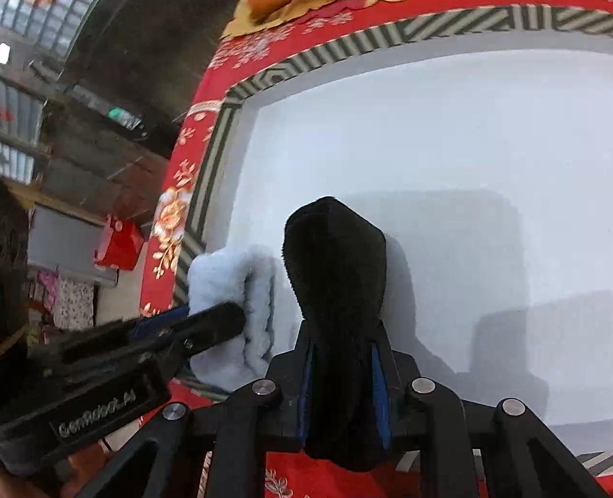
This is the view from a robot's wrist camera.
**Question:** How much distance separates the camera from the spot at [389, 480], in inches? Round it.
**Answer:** About 4 inches

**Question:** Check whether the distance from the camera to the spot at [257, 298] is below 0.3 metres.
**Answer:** Yep

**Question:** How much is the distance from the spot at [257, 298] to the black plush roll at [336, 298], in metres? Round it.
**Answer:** About 0.07 metres

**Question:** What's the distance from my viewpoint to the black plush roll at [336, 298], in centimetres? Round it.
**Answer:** About 10 centimetres

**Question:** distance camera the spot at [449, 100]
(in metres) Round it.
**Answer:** About 0.14 metres

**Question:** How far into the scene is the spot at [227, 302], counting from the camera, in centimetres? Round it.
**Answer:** About 15 centimetres

